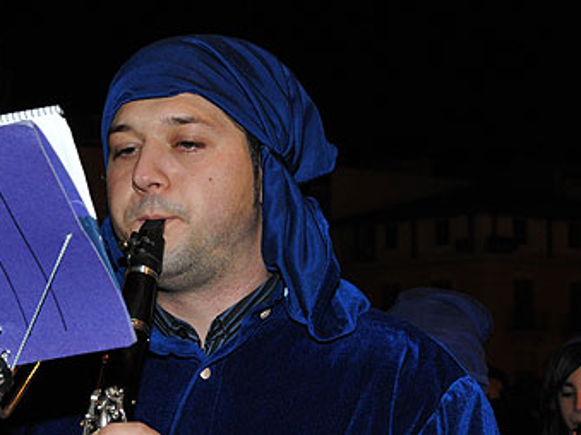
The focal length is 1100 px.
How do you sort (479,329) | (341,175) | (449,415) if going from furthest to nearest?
(341,175) > (479,329) > (449,415)

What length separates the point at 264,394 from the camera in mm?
2083

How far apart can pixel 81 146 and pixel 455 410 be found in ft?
87.3

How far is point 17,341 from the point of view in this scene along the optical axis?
1.61 metres

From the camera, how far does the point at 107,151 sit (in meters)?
2.23

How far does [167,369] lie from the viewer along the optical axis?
7.21 ft

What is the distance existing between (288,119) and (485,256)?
44.3 m

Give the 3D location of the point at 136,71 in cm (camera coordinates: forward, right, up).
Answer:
(213, -30, 28)

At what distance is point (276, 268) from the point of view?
2.24 m

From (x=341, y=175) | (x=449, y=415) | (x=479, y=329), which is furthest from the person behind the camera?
(x=341, y=175)

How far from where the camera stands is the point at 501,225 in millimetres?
46481

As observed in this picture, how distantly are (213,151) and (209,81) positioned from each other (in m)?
0.14

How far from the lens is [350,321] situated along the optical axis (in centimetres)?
214

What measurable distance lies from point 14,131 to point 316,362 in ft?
2.82

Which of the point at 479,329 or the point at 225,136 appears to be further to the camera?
the point at 479,329

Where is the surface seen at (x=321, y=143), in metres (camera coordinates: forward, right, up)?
(2.34, 0.07, 0.16)

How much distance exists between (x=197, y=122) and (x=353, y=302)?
1.58 feet

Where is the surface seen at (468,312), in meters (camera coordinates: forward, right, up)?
(3.81, 0.62, -0.33)

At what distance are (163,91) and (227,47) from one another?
197 millimetres

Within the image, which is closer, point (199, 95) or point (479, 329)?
point (199, 95)

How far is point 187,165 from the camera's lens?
2049 millimetres

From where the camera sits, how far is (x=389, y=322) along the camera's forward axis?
2.19 meters

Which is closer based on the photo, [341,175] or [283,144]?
[283,144]
